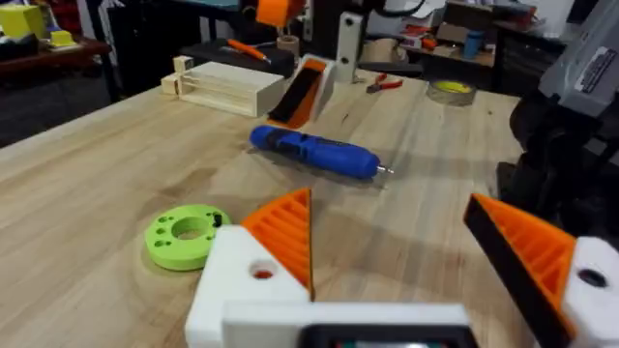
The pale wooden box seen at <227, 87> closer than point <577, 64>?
No
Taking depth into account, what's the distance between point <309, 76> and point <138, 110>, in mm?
467 millimetres
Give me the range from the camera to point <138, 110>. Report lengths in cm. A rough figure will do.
67 centimetres
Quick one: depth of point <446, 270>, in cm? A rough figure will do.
38 centimetres
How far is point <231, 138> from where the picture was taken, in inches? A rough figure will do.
24 inches
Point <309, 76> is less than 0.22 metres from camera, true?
No
